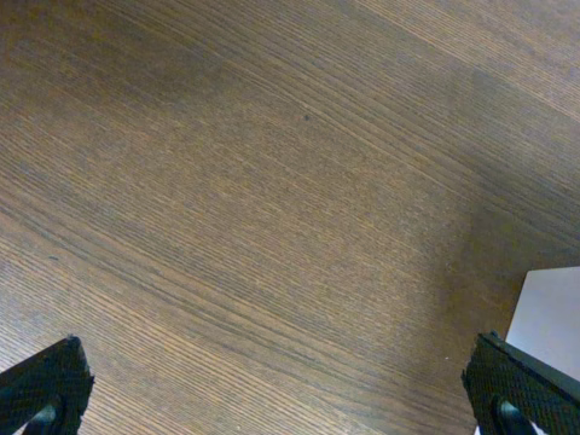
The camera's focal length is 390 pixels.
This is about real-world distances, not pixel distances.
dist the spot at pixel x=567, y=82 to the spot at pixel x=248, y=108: 26.3cm
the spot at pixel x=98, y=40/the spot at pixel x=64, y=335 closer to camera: the spot at pixel x=64, y=335
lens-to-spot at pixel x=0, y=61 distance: 26.8cm
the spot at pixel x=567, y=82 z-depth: 32.4cm
